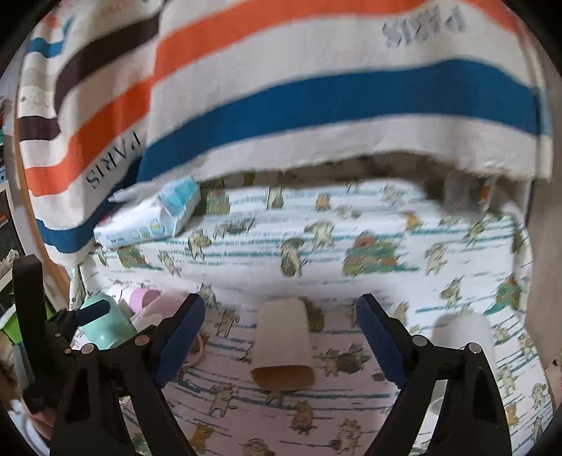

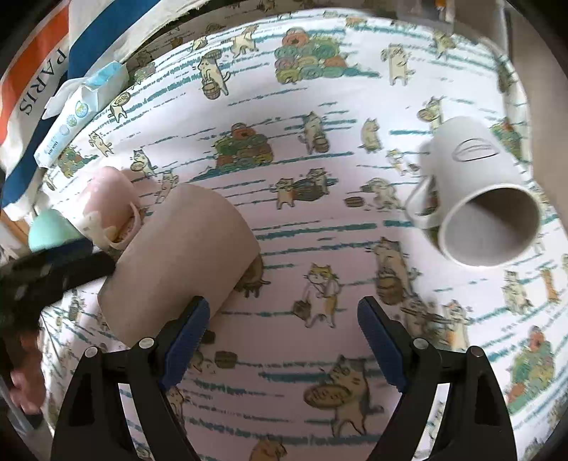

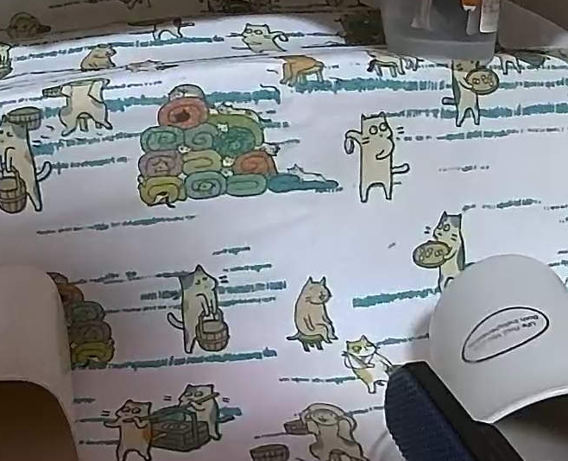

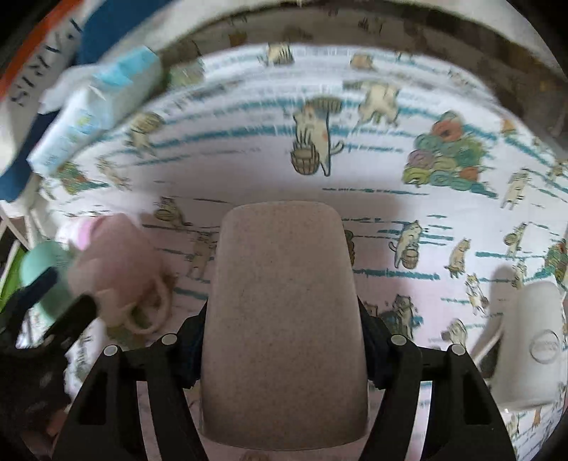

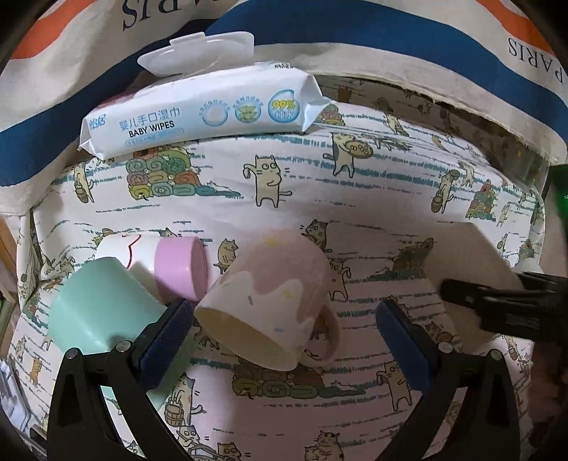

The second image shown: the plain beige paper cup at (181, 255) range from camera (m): 0.105
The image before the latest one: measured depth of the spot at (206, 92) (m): 0.121
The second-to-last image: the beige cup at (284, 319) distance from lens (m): 0.078
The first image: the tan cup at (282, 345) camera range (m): 0.207
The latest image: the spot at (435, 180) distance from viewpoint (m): 0.186
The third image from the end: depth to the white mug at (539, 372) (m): 0.157
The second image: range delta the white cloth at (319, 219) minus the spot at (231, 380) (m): 0.060
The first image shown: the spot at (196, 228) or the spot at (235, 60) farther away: spot at (196, 228)
